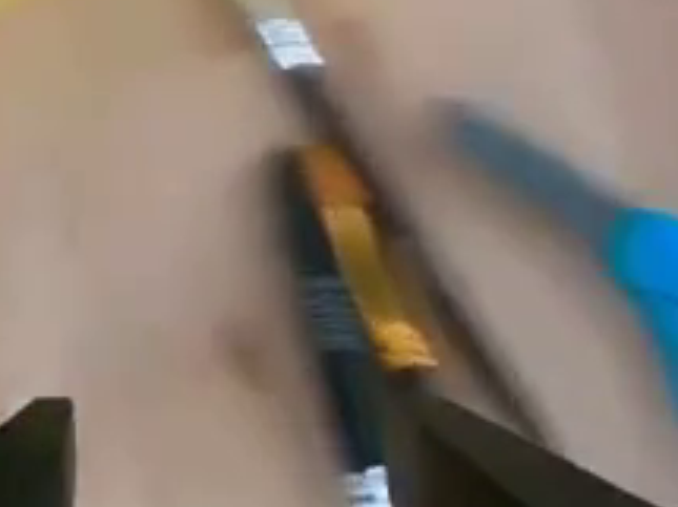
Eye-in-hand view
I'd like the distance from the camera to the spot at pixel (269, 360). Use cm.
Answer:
23.4 cm
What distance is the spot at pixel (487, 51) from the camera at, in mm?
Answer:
242 mm
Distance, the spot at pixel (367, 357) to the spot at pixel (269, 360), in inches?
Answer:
0.9 in
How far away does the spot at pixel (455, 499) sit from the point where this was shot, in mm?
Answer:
97 mm
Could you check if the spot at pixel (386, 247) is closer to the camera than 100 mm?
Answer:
No
